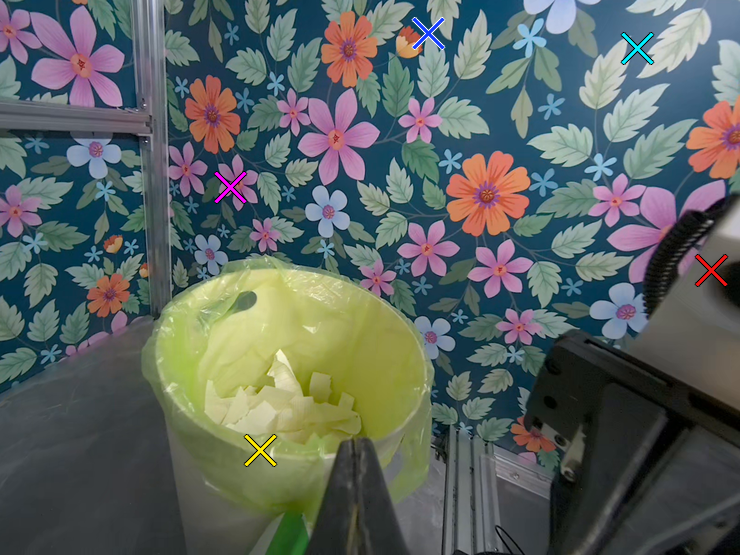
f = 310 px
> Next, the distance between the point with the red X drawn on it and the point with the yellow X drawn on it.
22.7 centimetres.
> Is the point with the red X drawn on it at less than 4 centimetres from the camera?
No.
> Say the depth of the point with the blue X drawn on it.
42.9 centimetres.
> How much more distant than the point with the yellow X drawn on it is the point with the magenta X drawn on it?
39.6 centimetres.
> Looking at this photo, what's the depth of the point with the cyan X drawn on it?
38.1 centimetres.
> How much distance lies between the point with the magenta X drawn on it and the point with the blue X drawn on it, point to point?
41.6 centimetres.
